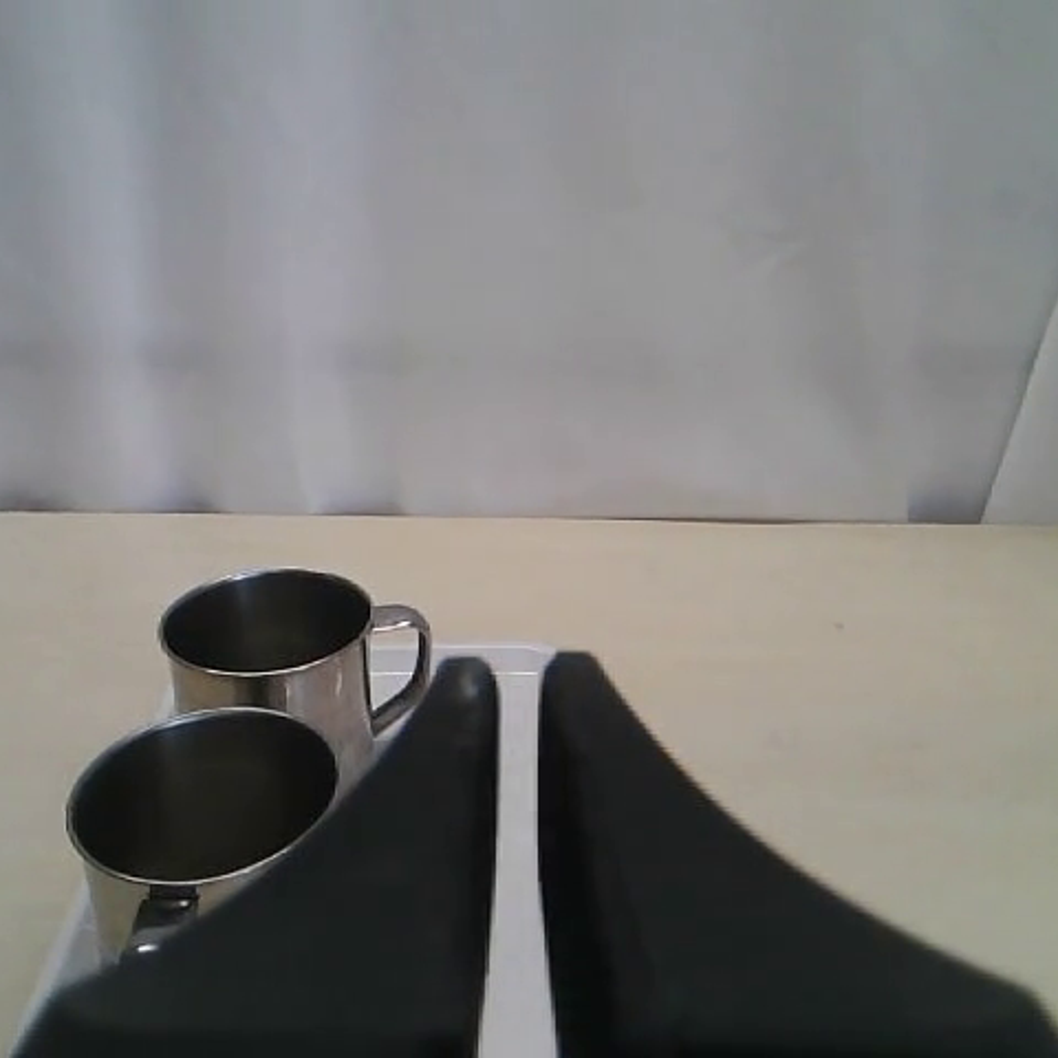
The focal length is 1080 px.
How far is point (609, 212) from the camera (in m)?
0.65
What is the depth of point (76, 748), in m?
0.50
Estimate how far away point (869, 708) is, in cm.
54.2
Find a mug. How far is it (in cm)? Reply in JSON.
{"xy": [188, 805], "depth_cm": 37.6}
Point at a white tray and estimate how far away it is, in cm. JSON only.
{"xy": [516, 1023], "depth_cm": 36.7}
